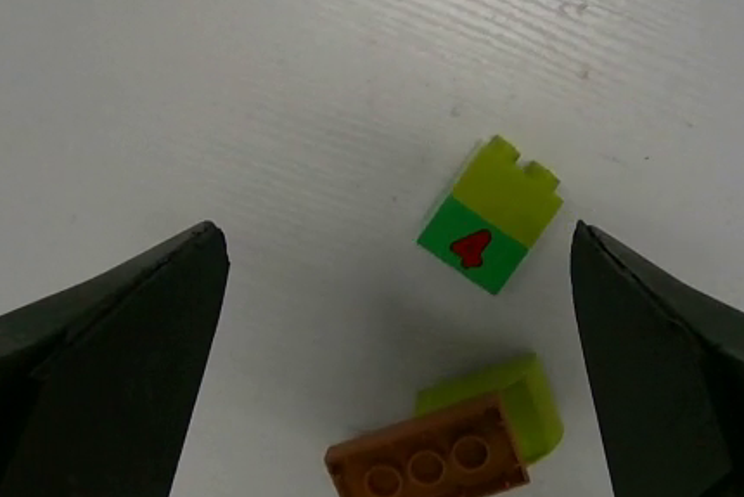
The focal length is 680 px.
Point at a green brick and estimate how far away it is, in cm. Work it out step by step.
Pixel: (454, 224)
Edges: (433, 219), (511, 273)
Span in pixels = sqrt((511 - 433)^2 + (273 - 219)^2) = 95 px
Actual span ≈ 3.1 cm
Distance = focal length * actual span / span in pixels = 680 * 3.1 / 95 = 22.2 cm
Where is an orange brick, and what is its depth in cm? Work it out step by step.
Pixel: (423, 466)
Edges: (339, 493), (512, 437)
Span in pixels = sqrt((512 - 339)^2 + (493 - 437)^2) = 182 px
Actual span ≈ 6.4 cm
Distance = focal length * actual span / span in pixels = 680 * 6.4 / 182 = 23.9 cm
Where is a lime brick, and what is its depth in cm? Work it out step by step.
Pixel: (513, 194)
Edges: (471, 163), (551, 218)
Span in pixels = sqrt((551 - 471)^2 + (218 - 163)^2) = 97 px
Actual span ≈ 3.1 cm
Distance = focal length * actual span / span in pixels = 680 * 3.1 / 97 = 21.7 cm
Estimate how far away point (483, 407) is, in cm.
22.7
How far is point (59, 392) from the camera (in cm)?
8.3
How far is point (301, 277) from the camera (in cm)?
25.7
